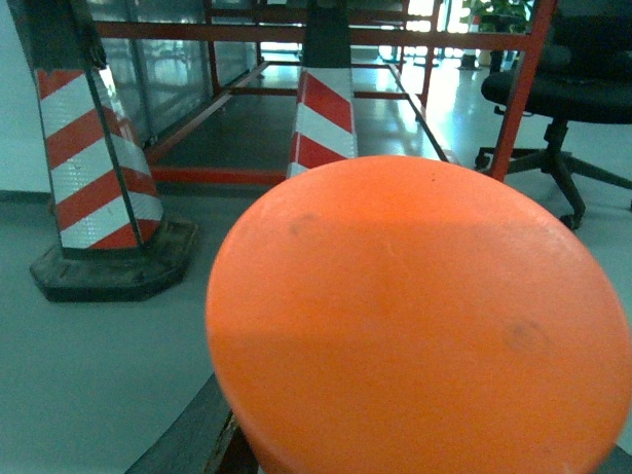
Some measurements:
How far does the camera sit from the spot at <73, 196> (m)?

0.961 metres

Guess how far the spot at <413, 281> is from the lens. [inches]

2.8 inches

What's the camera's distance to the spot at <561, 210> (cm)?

148.6 centimetres

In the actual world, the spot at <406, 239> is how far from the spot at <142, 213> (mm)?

1068 millimetres

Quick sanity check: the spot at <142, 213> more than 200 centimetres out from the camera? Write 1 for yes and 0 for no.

0

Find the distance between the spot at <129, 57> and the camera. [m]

1.632 metres

